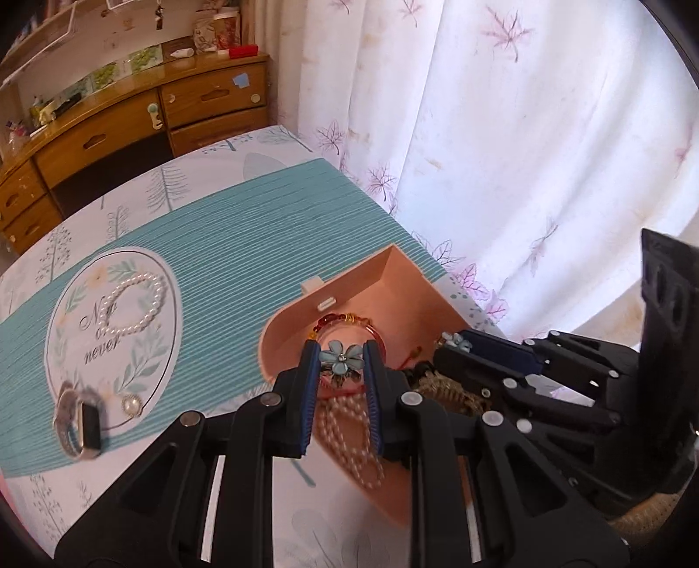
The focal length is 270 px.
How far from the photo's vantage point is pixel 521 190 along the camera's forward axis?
26.4cm

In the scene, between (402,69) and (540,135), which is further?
(402,69)

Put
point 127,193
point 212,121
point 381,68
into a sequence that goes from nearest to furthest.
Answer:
1. point 127,193
2. point 381,68
3. point 212,121

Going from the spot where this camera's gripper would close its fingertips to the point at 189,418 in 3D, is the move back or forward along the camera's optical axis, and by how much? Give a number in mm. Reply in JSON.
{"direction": "back", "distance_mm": 66}

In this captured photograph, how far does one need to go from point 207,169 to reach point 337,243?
226 mm

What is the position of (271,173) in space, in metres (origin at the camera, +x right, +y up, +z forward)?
(-0.094, 0.134, 0.326)

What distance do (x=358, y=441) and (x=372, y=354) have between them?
100 millimetres

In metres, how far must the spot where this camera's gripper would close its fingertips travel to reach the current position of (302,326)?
0.07

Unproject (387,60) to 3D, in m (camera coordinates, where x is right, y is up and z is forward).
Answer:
(0.068, 0.325, 0.308)

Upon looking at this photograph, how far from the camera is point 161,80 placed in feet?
1.58

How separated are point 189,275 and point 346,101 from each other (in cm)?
44.9

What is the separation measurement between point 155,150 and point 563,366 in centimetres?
101.7

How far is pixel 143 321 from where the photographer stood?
19.2 cm

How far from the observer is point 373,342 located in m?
0.12

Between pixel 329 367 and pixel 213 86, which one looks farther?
pixel 213 86

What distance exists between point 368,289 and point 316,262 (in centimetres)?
5.5

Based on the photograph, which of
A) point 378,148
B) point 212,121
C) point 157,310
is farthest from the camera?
point 212,121

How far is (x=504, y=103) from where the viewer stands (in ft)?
0.70

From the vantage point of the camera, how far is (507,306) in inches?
12.04

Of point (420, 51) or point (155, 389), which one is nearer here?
point (155, 389)

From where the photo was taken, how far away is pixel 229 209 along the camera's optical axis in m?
0.28

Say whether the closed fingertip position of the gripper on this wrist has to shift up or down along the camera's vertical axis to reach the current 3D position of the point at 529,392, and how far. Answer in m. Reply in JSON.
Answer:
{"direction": "down", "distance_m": 0.018}

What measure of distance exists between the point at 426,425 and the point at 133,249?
12.52 inches

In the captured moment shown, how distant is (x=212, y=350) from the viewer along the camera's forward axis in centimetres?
19.1

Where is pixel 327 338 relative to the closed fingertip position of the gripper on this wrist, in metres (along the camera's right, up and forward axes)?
(-0.012, -0.015, 0.076)

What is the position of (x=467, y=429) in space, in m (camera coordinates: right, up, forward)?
(0.037, -0.046, 0.064)

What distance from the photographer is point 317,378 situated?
99 mm
